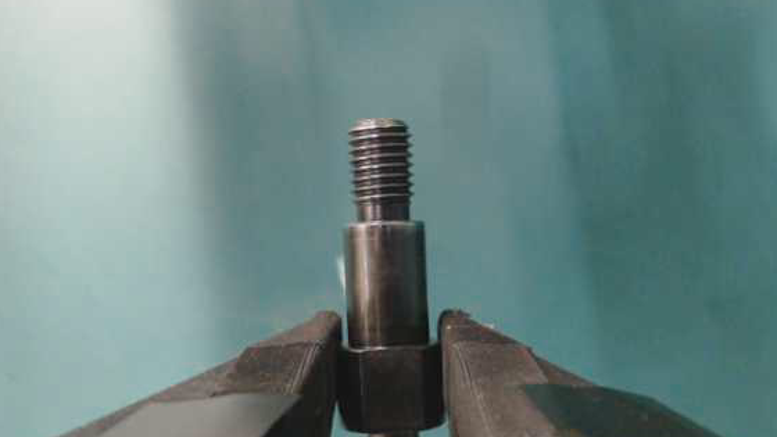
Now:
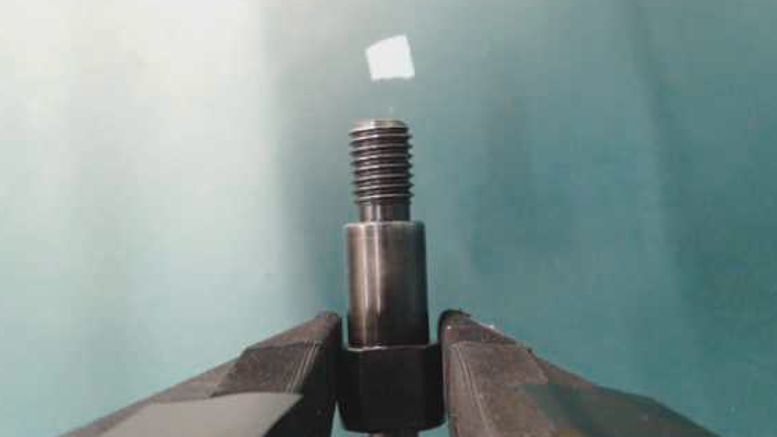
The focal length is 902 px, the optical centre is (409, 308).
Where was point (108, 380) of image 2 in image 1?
[12, 317]
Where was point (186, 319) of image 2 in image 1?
[98, 254]
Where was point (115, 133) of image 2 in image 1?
[17, 38]
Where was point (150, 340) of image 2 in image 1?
[58, 275]
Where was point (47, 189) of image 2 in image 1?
out of view
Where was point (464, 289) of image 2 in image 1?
hidden
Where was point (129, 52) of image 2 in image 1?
out of view
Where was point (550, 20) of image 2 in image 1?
out of view
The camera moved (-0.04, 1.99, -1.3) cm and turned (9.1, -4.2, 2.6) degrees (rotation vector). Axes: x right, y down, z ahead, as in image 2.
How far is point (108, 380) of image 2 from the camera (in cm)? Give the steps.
Match in image 1: (12, 317)
Lens distortion: small
Without the rotation = (12, 317) rotated by (-9.1, 4.2, -2.6) degrees = (87, 476)
Disparity in y = 476 − 380 = 96 px
Pixels from centre = 476 − 308 = 168 px
Depth = (focal length × move down − pixels from centre × move ahead) / disparity = (902 × 1.99 − 168 × (-1.3)) / 96 = (1794.98 − (-218.4)) / 96 = 2013.38 / 96 = 21.0 cm
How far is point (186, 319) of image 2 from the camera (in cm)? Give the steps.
Match in image 1: (98, 254)
Lens distortion: small
Without the rotation = (98, 254) rotated by (-9.1, 4.2, -2.6) degrees = (170, 410)
Disparity in y = 410 − 319 = 91 px
Pixels from centre = 410 − 308 = 102 px
Depth = (focal length × move down − pixels from centre × move ahead) / disparity = (902 × 1.99 − 102 × (-1.3)) / 91 = (1794.98 − (-132.6)) / 91 = 1927.58 / 91 = 21.2 cm
